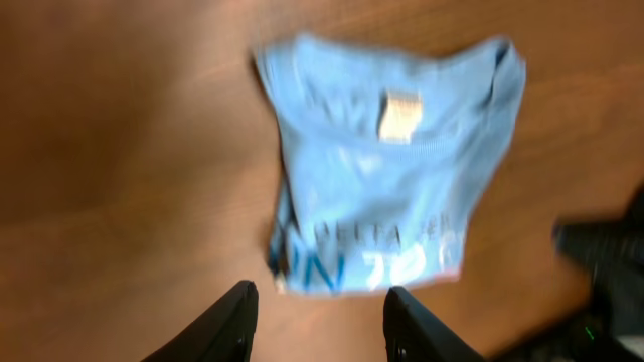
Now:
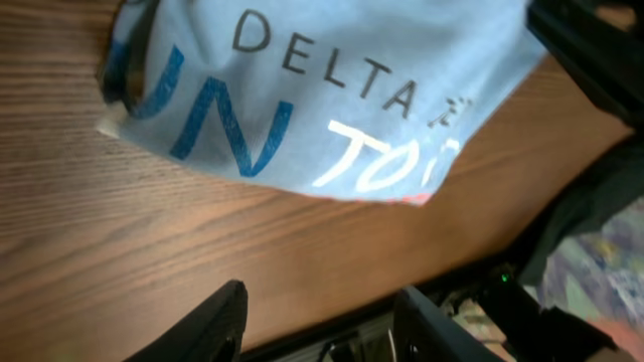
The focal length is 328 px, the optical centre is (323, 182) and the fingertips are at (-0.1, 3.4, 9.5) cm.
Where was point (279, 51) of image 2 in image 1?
[333, 233]
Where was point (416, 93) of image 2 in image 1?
[399, 229]
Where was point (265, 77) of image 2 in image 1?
[330, 246]
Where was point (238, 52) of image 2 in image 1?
[318, 239]
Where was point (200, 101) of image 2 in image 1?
[307, 264]
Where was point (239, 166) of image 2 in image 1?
[328, 285]
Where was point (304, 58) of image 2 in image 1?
[344, 232]
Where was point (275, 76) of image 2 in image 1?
[334, 244]
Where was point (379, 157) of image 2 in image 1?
[394, 261]
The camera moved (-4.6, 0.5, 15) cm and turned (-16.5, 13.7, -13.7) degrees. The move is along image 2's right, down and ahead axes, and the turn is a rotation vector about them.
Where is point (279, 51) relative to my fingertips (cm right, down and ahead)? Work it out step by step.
Match in image 1: (333, 233)
Lens distortion: small
Without the rotation = (333, 233) rotated by (16.5, -13.7, 13.7) degrees = (253, 130)
Disparity in y = 130 − 51 = 79 px
Pixels from centre = 130 − 182 = -52 px
Depth = (focal length × move down − pixels from centre × move ahead) / disparity = (328 × 0.5 − (-52) × 15) / 79 = (164 − (-780)) / 79 = 944 / 79 = 11.9 cm
Right of the camera = (x − centre x) × depth / focal length = (279 − 323) × 11.9 / 328 = -1.6 cm
Down from the camera = (y − centre y) × depth / focal length = (51 − 182) × 11.9 / 328 = -4.8 cm
Offset = (right, down, depth) − fingertips = (-1.6, -4.8, 11.9) − (-0.1, 3.4, 9.5) = (-1.5, -8.2, 2.4) cm
Would closing now pinch that exact spot? no
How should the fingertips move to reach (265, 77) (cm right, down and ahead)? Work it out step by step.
Match in image 1: (330, 246)
Lens distortion: small
Without the rotation = (330, 246) rotated by (16.5, -13.7, 13.7) degrees = (247, 142)
Disparity in y = 142 − 77 = 65 px
Pixels from centre = 142 − 182 = -40 px
Depth = (focal length × move down − pixels from centre × move ahead) / disparity = (328 × 0.5 − (-40) × 15) / 65 = (164 − (-600)) / 65 = 764 / 65 = 11.8 cm
Right of the camera = (x − centre x) × depth / focal length = (265 − 323) × 11.8 / 328 = -2.1 cm
Down from the camera = (y − centre y) × depth / focal length = (77 − 182) × 11.8 / 328 = -3.8 cm
Offset = (right, down, depth) − fingertips = (-2.1, -3.8, 11.8) − (-0.1, 3.4, 9.5) = (-2.0, -7.2, 2.3) cm
Would closing now pinch that exact spot? no
